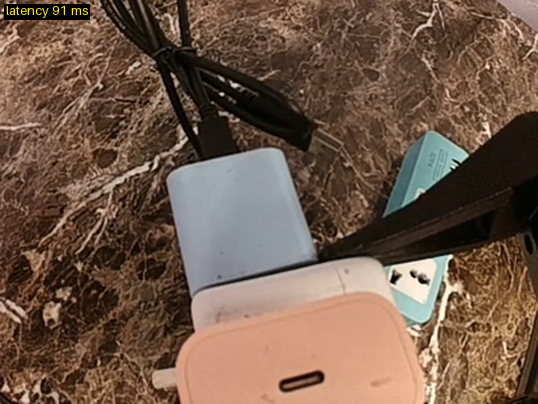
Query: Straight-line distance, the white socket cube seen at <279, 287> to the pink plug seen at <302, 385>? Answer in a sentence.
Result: It's about 0.052 metres.
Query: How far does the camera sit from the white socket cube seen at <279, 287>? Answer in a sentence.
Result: I'd estimate 0.128 metres.
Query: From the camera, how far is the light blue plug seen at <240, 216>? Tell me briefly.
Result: Depth: 0.144 metres.
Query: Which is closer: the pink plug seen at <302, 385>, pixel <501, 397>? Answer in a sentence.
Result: The nearer one is the pink plug seen at <302, 385>.
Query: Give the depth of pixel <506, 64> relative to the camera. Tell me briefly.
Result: About 0.486 metres from the camera.
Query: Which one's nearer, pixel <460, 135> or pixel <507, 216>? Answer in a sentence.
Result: Pixel <507, 216> is closest.
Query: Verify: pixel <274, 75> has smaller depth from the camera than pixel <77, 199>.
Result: no
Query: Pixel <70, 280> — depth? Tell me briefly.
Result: 0.268 metres from the camera.
